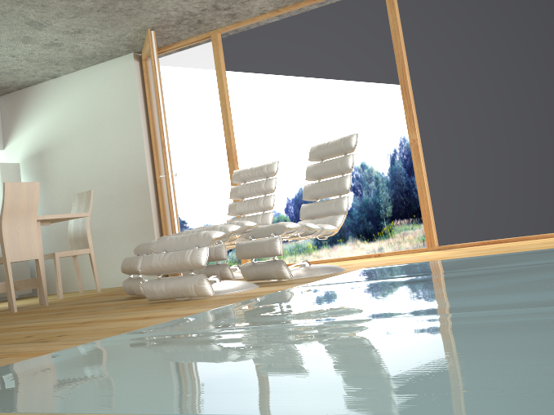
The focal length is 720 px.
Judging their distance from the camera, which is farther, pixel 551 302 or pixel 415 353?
pixel 551 302

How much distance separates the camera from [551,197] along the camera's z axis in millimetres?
5717

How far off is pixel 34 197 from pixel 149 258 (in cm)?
189

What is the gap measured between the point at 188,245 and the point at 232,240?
155 centimetres

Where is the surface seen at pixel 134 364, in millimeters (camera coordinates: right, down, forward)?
(-408, 447, 2096)

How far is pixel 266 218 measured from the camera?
631 cm

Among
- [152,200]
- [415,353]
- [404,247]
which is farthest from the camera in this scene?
[152,200]

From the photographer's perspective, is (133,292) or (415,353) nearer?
(415,353)

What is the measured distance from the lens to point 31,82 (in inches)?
324

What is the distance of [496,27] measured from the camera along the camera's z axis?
586cm

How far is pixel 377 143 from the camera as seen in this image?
6.41 meters

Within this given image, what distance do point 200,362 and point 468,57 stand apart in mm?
4690

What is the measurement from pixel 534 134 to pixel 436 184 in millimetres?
891

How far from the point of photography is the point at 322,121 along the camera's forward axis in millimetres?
6674

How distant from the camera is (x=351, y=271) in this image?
16.5 feet

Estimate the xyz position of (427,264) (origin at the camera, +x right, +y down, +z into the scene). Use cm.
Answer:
(94, 35, 461)

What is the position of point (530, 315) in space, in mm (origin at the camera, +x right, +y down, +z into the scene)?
(689, 290, 2022)

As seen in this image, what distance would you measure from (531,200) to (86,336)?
156 inches

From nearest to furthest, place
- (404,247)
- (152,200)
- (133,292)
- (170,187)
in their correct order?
(133,292) < (404,247) < (170,187) < (152,200)

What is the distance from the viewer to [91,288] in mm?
7986

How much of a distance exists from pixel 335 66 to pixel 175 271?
2983 mm

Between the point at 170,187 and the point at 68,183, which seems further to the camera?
the point at 68,183

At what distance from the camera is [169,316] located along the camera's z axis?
136 inches
